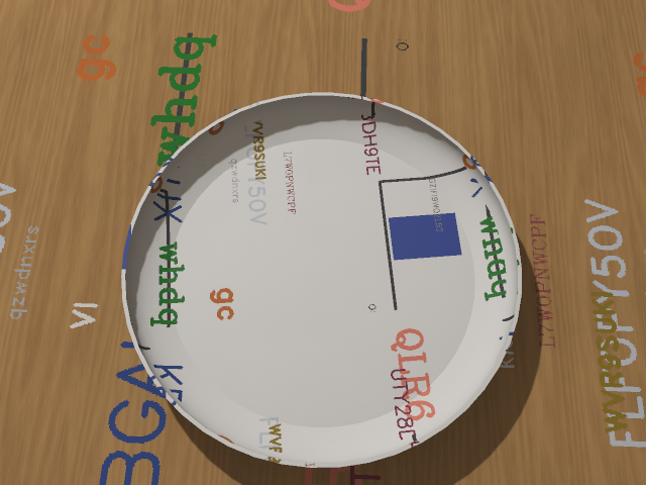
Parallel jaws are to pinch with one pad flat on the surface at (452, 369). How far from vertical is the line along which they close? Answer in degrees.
About 19 deg
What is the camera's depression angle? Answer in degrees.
About 67 deg
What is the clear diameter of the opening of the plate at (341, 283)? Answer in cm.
About 18 cm
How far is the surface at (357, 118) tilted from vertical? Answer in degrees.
About 57 deg
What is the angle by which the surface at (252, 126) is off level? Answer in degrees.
About 35 deg
